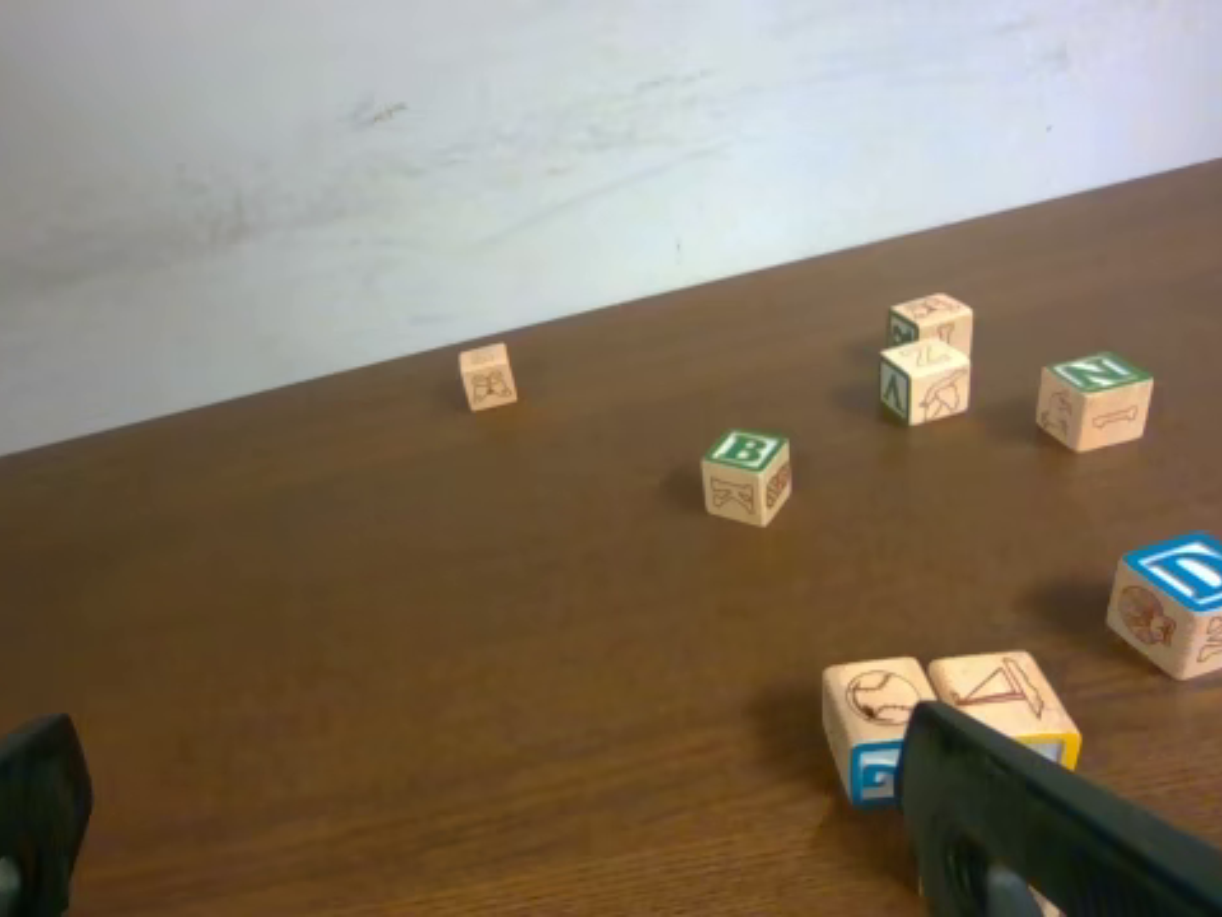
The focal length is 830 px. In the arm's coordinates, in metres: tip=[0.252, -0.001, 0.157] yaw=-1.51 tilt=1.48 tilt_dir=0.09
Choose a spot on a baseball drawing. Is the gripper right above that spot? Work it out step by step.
Baseball drawing: pixel (884, 696)
Spot straight below the gripper: below the picture
Gap right in the picture ≈ 0.089 m
Gap up in the picture ≈ 0.114 m
Picture right, in the arm's axes = (cos(yaw), sin(yaw)) = (cos(-1.51), sin(-1.51)) = (0.061, -0.998)
Picture up, in the arm's axes = (-sin(yaw), cos(yaw)) = (0.998, 0.061)
Move = gap right × picture right + gap up × picture up = 0.089 × (0.061, -0.998) + 0.114 × (0.998, 0.061) = (0.119, -0.082) m
New position = tip + move = (0.252, -0.001) + (0.119, -0.082) = (0.371, -0.083) m
Length of the move = √(0.119² + (-0.082)²) = 0.145 m
Lined up (within 0.02 m)? 0.145 ≥ 0.02, so no
